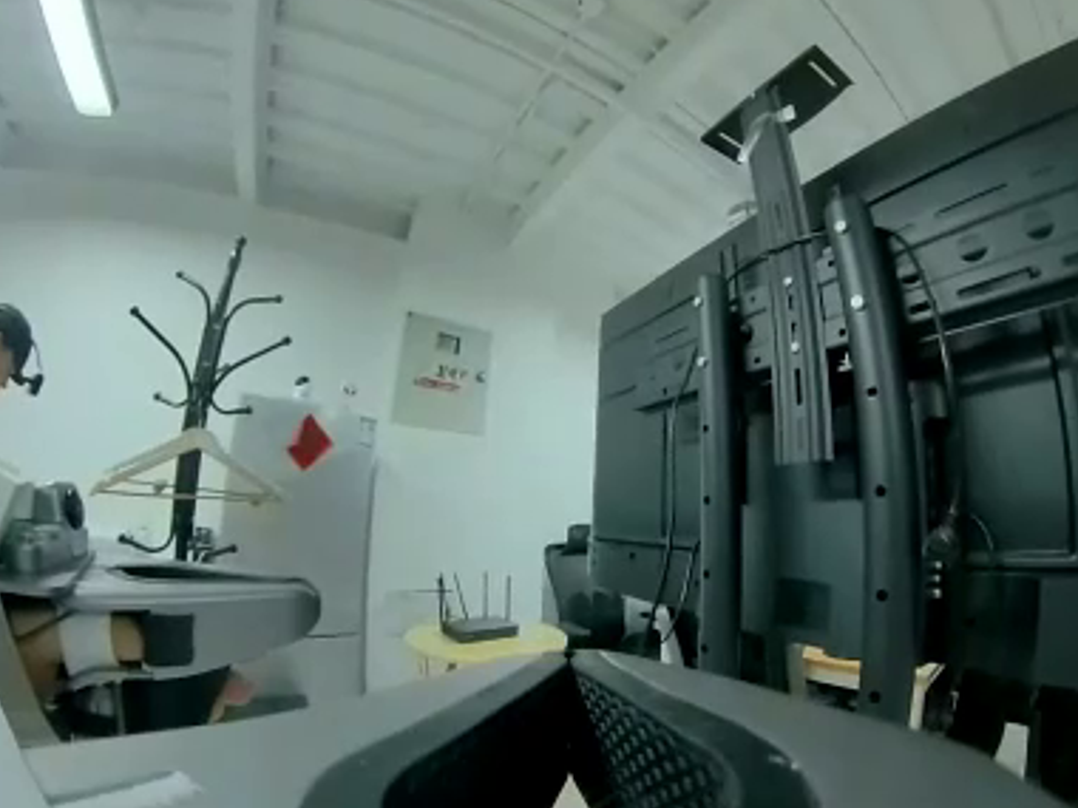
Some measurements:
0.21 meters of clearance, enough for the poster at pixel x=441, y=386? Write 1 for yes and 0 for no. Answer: 0
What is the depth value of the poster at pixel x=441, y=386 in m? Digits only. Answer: 2.09
